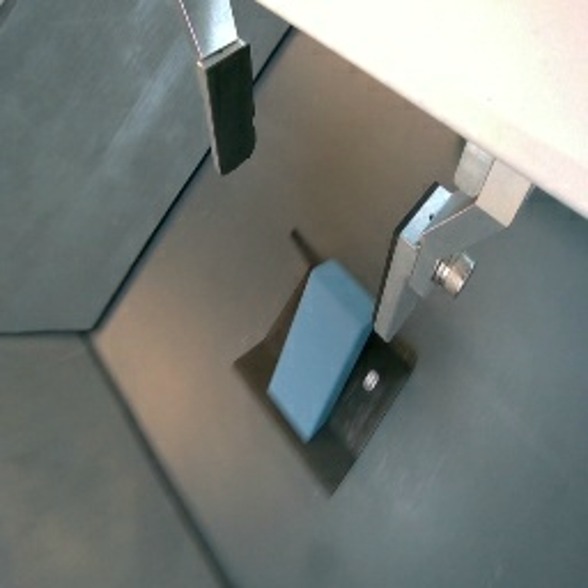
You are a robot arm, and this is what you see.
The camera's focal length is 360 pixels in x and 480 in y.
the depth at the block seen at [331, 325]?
The depth is 257 mm.
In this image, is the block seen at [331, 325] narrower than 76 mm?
Yes
